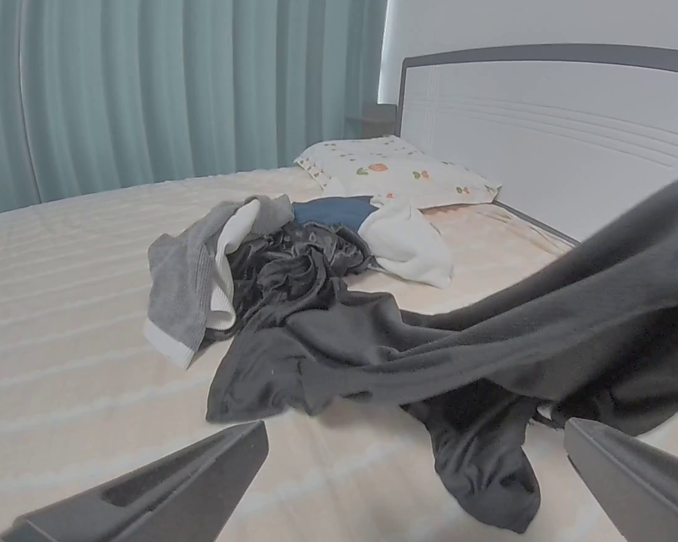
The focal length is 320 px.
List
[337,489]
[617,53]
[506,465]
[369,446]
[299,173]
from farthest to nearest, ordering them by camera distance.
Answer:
[299,173] → [617,53] → [369,446] → [337,489] → [506,465]

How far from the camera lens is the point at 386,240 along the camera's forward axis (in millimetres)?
480

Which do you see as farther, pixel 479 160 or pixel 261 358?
pixel 479 160

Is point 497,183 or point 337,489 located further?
point 497,183

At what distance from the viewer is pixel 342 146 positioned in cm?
111.1

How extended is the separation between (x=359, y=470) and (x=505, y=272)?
43.0 centimetres

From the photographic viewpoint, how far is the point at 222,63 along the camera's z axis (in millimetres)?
1271

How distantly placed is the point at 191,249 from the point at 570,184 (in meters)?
0.721

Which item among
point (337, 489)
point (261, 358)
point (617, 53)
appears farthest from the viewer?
point (617, 53)

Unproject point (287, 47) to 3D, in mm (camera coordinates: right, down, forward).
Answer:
(-282, -1024, 1317)

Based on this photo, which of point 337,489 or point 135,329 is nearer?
point 337,489

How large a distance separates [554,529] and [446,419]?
0.433 ft

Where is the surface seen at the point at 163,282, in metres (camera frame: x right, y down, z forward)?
(-0.227, 0.014, 0.399)

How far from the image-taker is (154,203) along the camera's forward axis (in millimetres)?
901

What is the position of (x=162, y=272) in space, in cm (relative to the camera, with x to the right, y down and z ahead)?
(-23.1, 0.2, 40.4)

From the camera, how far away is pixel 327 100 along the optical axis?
1517mm

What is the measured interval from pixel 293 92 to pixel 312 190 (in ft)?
2.684

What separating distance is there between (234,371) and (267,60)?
1.468 metres

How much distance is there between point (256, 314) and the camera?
399 mm

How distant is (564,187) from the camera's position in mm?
580

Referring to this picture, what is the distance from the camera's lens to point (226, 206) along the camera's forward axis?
434 mm

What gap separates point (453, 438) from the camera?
24.1 centimetres

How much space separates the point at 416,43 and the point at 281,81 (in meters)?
0.649
